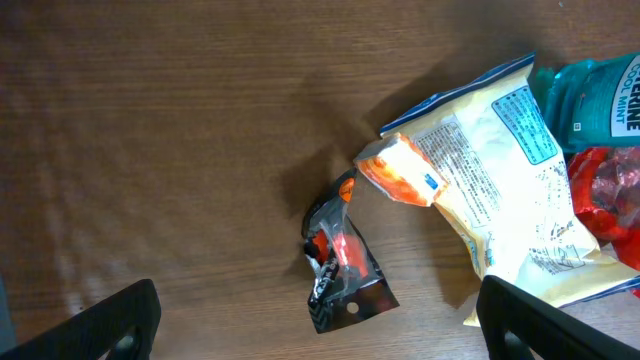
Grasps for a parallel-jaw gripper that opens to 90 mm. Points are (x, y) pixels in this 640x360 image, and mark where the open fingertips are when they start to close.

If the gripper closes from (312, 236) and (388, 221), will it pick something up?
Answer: No

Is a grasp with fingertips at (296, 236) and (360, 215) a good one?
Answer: Yes

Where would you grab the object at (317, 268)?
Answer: [[295, 242], [371, 226]]

